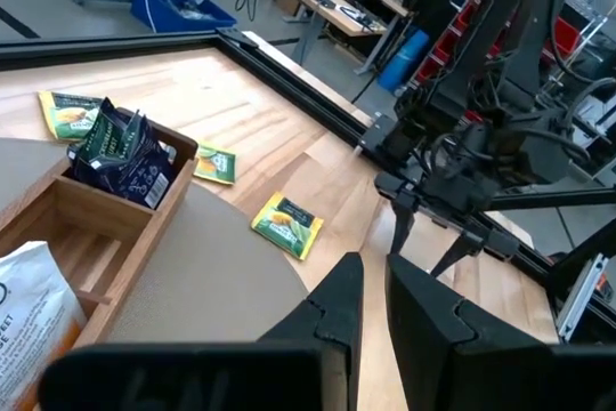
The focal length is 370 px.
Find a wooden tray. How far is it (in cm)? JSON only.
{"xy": [100, 232], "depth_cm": 27.4}
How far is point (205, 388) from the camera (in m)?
0.036
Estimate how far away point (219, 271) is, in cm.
31.9
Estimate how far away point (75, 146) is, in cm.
24.7
